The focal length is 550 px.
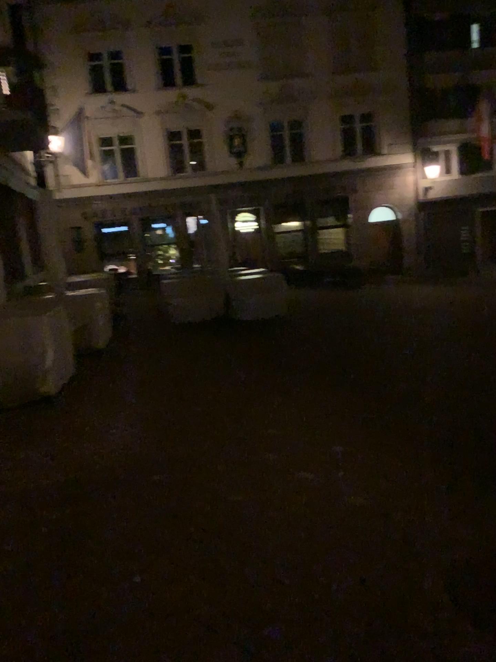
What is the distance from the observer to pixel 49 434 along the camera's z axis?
4.54 meters

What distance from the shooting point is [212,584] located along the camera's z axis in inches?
100

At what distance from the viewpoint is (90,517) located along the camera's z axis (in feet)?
10.5

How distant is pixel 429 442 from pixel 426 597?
1907 millimetres

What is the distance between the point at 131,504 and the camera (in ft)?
10.9

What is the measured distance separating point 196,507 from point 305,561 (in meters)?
0.82

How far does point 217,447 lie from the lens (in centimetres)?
423

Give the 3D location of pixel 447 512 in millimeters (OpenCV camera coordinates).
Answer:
(1160, 1090, 3184)

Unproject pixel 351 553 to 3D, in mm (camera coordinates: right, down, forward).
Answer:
(528, 1158, 2773)

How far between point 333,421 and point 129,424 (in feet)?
5.81

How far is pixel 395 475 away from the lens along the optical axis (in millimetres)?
3660

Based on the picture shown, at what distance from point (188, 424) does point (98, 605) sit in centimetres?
238

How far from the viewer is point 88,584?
2.57 metres

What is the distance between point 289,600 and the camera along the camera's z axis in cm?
243

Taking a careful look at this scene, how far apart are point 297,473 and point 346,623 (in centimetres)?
149

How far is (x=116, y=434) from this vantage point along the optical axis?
4531mm

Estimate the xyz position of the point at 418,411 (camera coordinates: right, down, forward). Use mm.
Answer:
(1519, 773, 4859)
